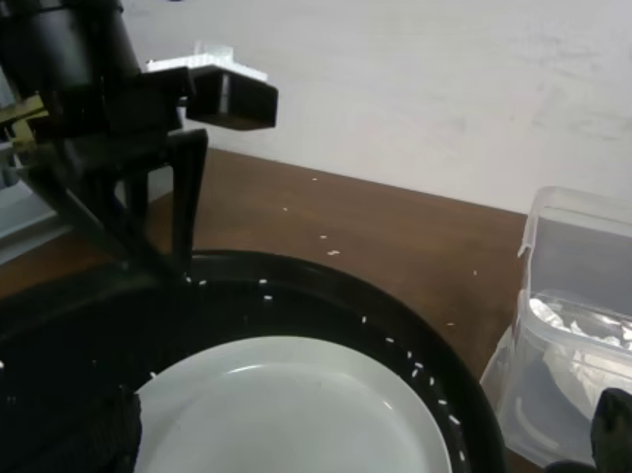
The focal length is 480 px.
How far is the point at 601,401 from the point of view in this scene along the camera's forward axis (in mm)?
88

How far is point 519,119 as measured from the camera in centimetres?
54.0

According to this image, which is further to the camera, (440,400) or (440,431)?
(440,400)

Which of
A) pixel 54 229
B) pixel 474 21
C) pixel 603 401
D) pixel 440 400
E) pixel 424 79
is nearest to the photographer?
pixel 603 401

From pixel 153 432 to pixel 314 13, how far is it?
49.7 cm

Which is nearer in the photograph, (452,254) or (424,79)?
(452,254)

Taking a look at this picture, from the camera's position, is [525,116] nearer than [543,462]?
No

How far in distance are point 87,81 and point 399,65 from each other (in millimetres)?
429

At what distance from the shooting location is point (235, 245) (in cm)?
48.2

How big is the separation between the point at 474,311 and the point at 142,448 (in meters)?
0.28

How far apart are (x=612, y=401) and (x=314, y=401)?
0.780ft

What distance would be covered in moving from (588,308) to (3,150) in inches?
19.57

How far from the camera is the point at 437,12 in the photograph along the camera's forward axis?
1.723ft

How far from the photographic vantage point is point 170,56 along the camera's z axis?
2.223ft

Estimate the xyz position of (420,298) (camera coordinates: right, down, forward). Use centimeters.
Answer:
(9.4, 5.5, 41.9)

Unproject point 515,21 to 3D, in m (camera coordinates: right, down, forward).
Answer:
(0.218, -0.236, 0.498)

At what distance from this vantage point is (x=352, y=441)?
0.911 feet

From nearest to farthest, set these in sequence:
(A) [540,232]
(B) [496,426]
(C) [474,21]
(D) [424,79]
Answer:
(B) [496,426] → (A) [540,232] → (C) [474,21] → (D) [424,79]

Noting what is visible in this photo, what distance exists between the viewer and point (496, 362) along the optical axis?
338 mm

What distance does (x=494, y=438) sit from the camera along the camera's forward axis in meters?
0.26

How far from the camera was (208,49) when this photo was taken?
0.65 m

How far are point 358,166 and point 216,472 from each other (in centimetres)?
45.8

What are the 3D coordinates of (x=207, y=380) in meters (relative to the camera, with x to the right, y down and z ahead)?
(-0.065, 0.088, 0.299)
